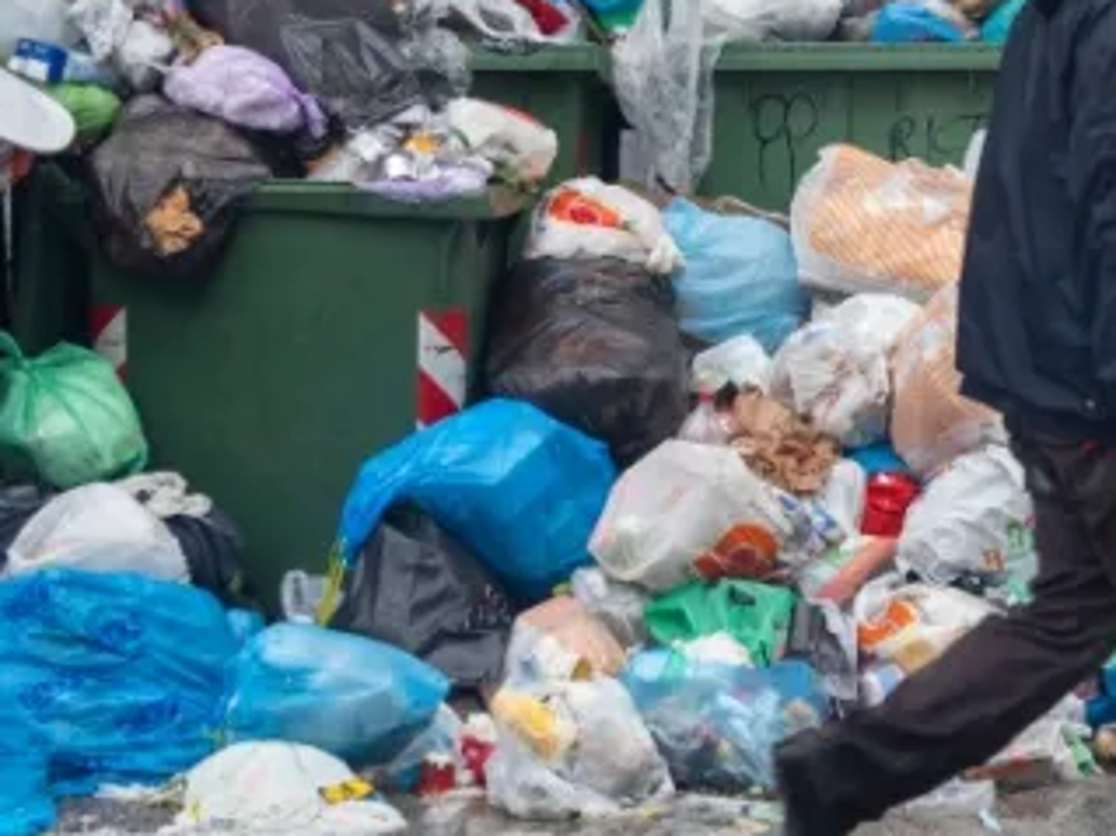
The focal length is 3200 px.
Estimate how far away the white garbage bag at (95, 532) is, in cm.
614.1
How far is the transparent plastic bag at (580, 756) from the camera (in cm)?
560.9
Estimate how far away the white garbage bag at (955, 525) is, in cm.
631.2
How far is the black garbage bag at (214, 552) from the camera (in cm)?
640.6
